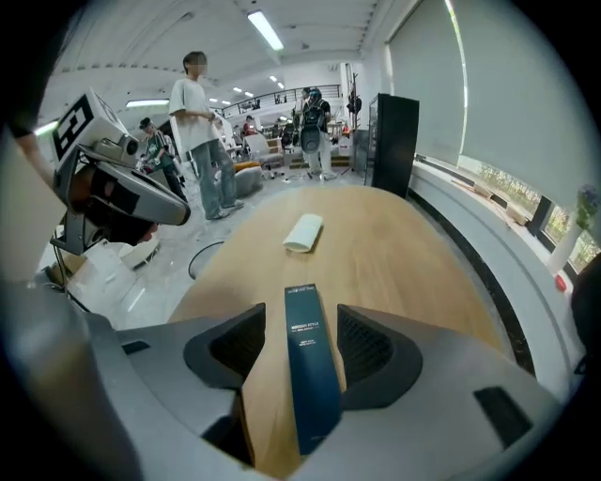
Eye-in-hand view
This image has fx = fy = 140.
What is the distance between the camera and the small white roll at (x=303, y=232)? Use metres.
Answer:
about 0.272 metres
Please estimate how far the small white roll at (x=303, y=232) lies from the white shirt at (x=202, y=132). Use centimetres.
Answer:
about 145.4 centimetres
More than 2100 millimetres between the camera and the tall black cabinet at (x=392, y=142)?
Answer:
no
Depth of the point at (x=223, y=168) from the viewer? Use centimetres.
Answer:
about 132.4 centimetres
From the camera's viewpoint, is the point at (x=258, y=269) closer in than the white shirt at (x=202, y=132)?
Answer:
yes
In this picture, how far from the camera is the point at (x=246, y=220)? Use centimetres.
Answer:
about 38.4 centimetres
